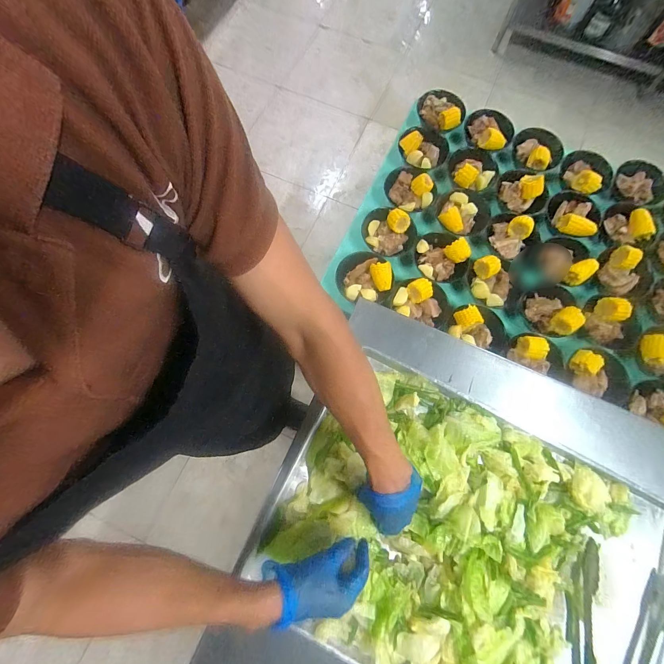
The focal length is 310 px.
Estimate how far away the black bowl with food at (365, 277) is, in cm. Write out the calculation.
Edges: (336, 278), (394, 278)
Physical size ~ 14.1 cm
Size in the image = 394 - 336 = 58 px
Distance from the camera = focal length * physical size / size in the image = 310 * 14.1 / 58 = 75.4 cm
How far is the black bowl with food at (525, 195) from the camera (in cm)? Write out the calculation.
Edges: (496, 193), (548, 193)
Physical size ~ 14.1 cm
Size in the image = 548 - 496 = 52 px
Distance from the camera = focal length * physical size / size in the image = 310 * 14.1 / 52 = 84.1 cm
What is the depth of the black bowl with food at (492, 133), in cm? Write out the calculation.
Edges: (464, 129), (514, 129)
Physical size ~ 14.3 cm
Size in the image = 514 - 464 = 50 px
Distance from the camera = focal length * physical size / size in the image = 310 * 14.3 / 50 = 88.7 cm
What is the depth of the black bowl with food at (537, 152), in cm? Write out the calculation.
Edges: (511, 150), (563, 150)
Physical size ~ 14.5 cm
Size in the image = 563 - 511 = 52 px
Distance from the camera = focal length * physical size / size in the image = 310 * 14.5 / 52 = 86.4 cm
